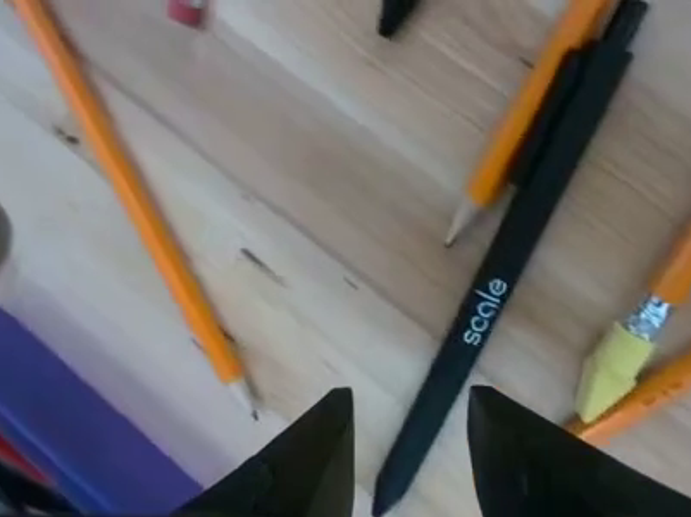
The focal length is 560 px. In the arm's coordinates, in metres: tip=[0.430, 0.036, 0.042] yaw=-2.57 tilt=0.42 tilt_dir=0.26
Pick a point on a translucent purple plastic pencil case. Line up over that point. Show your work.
Translucent purple plastic pencil case: at (69, 414)
Spot straight below the gripper: (464, 358)
Error right in the picture ~ -0.124 m
Error up in the picture ~ -0.028 m
Picture right, in the arm's axes = (cos(yaw), sin(yaw)) = (cos(-2.57), sin(-2.57)) = (-0.841, -0.541)
Picture up, in the arm's axes = (-sin(yaw), cos(yaw)) = (0.541, -0.841)
Move = error right * picture right + error up * picture up = -0.124 * (-0.841, -0.541) + (-0.028) * (0.541, -0.841) = (0.089, 0.091) m
New position = tip + move = (0.430, 0.036) + (0.089, 0.091) = (0.519, 0.127) m
Distance to move = sqrt(0.089**2 + 0.091**2) = 0.127 m
Lined up before the move (within 0.02 m)? 0.127 >= 0.02, so no
